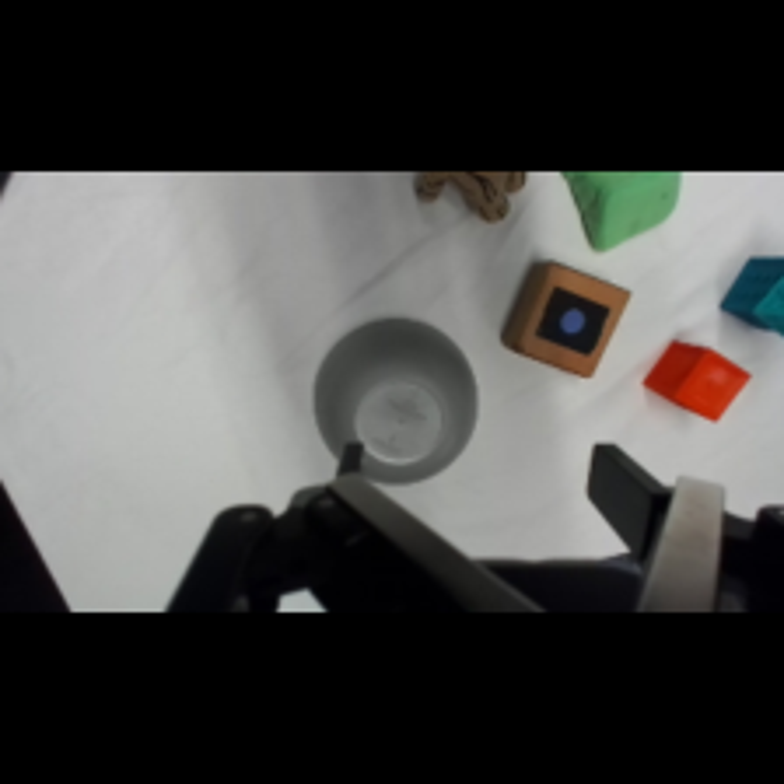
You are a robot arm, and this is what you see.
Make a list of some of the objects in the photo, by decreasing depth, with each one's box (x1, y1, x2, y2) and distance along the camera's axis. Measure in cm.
- red block: [644, 343, 752, 420]; 41.8 cm
- teal block: [721, 259, 784, 332]; 41.7 cm
- brown wooden block: [504, 262, 630, 378]; 40.8 cm
- gray metal bowl: [315, 318, 480, 483]; 38.4 cm
- green block: [564, 172, 682, 252]; 38.1 cm

